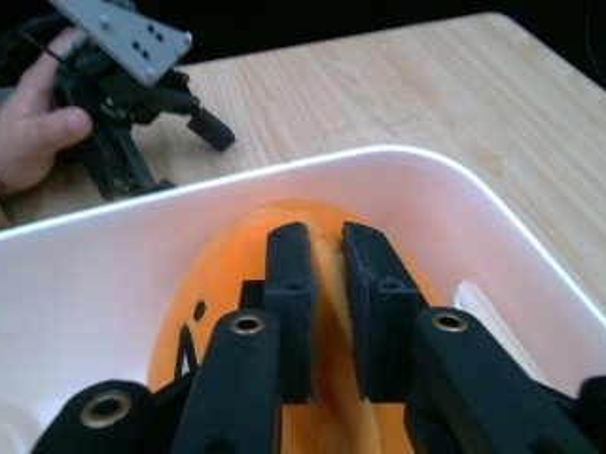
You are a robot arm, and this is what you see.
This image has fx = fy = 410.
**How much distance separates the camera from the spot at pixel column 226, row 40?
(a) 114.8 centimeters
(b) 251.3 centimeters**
a

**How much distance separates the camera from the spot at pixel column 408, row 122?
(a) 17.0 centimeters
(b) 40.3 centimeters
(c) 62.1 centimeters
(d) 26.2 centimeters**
b

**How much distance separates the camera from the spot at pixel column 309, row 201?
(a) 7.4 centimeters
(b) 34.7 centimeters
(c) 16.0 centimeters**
c

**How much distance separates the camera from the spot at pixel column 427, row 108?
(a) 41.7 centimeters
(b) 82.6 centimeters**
a

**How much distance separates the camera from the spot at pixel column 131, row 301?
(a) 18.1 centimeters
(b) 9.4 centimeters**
a

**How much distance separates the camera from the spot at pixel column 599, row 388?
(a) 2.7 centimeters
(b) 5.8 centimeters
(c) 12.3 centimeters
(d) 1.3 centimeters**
b

